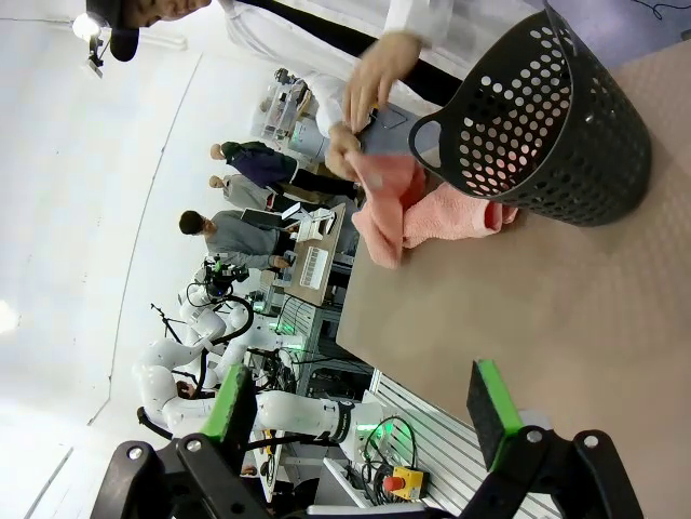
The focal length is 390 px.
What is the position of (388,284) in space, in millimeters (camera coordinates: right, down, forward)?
(109, 48, 1048)

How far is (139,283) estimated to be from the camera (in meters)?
3.628

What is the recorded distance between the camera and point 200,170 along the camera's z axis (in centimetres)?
384.0

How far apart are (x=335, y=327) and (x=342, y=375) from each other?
404 mm

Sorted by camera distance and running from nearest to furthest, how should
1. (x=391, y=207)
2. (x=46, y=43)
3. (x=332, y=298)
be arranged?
1. (x=391, y=207)
2. (x=332, y=298)
3. (x=46, y=43)

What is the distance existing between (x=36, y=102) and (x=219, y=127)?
224.6cm

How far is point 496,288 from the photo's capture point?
2.112 ft

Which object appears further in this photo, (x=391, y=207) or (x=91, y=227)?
(x=91, y=227)

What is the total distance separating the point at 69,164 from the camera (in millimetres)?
3274

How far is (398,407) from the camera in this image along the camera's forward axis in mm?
1093

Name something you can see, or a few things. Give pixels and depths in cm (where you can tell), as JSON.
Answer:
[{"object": "table", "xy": [540, 323], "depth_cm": 52.6}, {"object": "basket", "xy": [552, 130]}, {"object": "towel", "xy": [432, 216], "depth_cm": 79.3}]

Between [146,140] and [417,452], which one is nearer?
[417,452]

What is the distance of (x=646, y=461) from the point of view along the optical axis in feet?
0.985

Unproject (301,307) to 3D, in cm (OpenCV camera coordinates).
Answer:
(-29.3, 26.1, 249.0)

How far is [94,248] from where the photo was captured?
343.5cm

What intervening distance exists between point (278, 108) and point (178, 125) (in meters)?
1.124

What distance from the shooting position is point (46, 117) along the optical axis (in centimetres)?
310.8

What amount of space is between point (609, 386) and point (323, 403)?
2.791 feet
